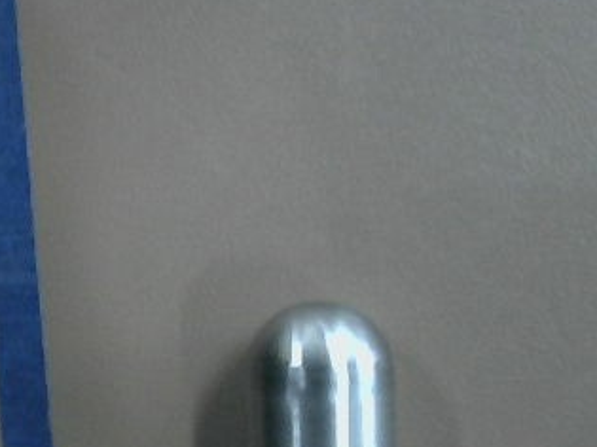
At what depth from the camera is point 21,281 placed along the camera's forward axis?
15.7 cm

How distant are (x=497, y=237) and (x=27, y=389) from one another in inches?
3.47

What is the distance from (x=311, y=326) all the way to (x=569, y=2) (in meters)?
0.069

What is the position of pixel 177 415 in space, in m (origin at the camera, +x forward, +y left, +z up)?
(0.155, 0.022, -0.034)

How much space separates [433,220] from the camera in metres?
0.153

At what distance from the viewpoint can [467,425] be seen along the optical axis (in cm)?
15.4

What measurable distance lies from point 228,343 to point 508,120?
62 millimetres

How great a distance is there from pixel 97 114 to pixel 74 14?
0.018 m

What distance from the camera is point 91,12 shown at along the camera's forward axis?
0.154 m

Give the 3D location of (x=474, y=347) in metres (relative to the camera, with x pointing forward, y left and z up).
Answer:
(0.153, -0.031, -0.022)

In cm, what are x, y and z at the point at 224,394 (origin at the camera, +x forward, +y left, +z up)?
(15.5, 1.3, -3.1)

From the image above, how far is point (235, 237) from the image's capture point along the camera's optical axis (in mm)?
154

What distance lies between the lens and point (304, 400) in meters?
0.140

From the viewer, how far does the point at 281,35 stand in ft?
0.502

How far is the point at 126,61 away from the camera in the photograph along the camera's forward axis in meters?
0.154

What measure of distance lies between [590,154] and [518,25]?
2.5 centimetres

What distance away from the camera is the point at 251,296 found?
154 mm

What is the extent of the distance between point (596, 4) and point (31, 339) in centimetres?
11.3
